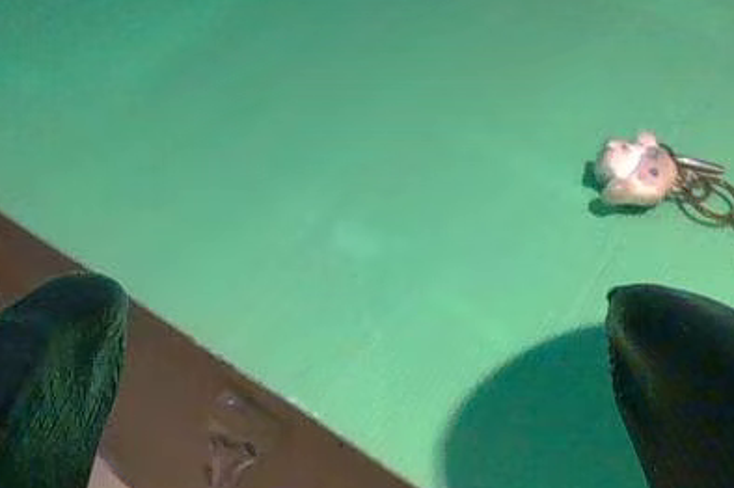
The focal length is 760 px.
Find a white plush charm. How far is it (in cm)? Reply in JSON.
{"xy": [636, 172], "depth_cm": 35.5}
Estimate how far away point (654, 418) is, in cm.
8.8
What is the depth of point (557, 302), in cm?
33.4
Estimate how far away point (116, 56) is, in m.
0.447
